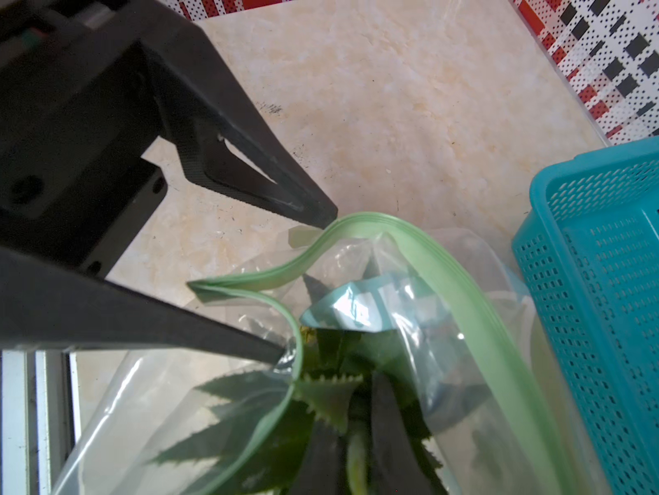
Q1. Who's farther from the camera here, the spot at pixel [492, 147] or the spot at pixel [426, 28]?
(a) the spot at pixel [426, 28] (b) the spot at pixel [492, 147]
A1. a

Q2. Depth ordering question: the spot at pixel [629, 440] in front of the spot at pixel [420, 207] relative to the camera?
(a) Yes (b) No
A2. a

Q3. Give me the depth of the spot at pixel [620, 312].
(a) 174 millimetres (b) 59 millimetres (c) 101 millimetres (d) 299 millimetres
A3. d

